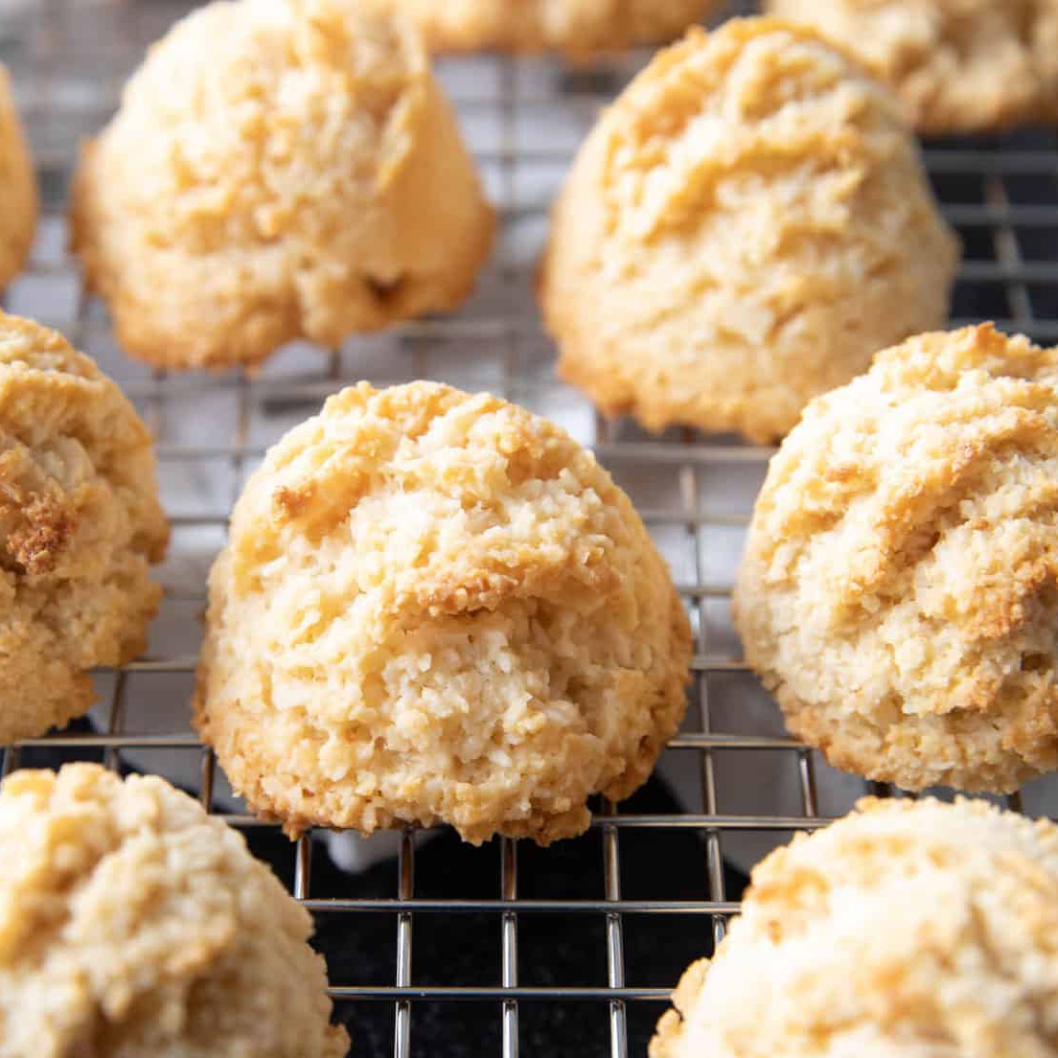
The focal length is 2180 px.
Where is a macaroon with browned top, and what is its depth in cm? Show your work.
Position in the image: (437, 625)
Endpoints: (213, 591), (686, 661)
Apparent span = √((686 − 213)² + (661 − 591)²) = 478 px
Actual span ≈ 4.6 cm
Depth = focal length × actual span ÷ apparent span = 2180 × 4.6 ÷ 478 = 21.0 cm
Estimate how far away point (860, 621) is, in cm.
21.4
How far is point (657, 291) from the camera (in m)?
0.24
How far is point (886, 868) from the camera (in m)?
0.19
